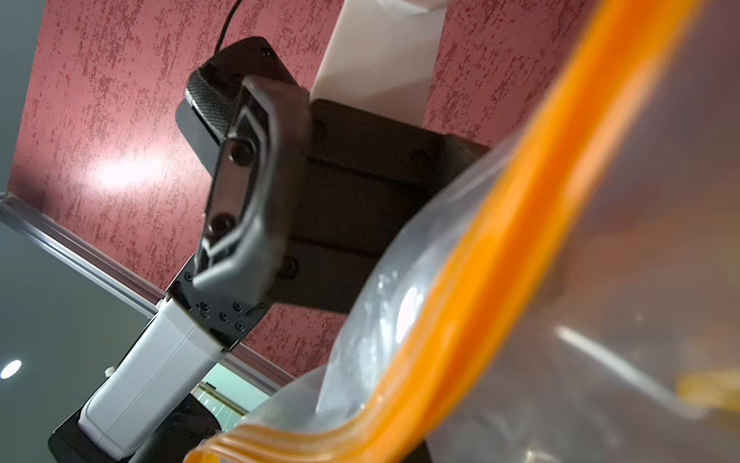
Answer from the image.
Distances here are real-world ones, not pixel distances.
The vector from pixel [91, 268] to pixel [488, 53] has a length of 78 centimeters.
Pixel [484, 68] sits 49 centimeters from the camera.
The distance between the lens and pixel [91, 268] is 72 centimeters.
